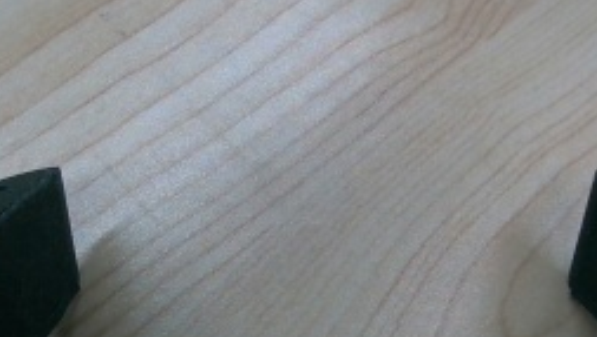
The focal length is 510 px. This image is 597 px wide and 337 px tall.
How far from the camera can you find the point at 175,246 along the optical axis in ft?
0.319

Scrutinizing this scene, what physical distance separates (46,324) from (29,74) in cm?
6.3

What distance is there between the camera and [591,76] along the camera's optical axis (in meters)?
0.118

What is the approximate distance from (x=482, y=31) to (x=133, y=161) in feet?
0.277

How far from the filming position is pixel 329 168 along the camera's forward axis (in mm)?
106

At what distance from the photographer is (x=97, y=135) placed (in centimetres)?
10.7

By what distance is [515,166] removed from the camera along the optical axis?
0.352 feet

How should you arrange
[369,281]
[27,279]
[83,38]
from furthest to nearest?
1. [83,38]
2. [369,281]
3. [27,279]

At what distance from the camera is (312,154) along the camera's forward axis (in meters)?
0.107

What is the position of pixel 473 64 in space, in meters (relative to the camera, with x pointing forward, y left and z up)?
(0.118, -0.039, 0.023)

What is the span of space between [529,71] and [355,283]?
0.064 meters

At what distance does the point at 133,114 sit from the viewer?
0.109 meters

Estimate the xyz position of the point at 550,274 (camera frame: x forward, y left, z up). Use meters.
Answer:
(0.097, -0.048, -0.020)

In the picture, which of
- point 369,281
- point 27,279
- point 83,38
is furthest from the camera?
point 83,38

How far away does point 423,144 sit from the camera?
109 millimetres

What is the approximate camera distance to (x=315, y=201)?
102 millimetres

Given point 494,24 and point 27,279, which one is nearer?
point 27,279

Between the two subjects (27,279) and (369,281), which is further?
(369,281)

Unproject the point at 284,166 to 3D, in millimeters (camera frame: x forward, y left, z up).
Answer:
(105, 3, 0)

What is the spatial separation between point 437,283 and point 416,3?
6.8 centimetres

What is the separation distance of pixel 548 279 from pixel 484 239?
14 millimetres

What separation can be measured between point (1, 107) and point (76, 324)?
51mm

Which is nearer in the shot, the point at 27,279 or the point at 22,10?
the point at 27,279
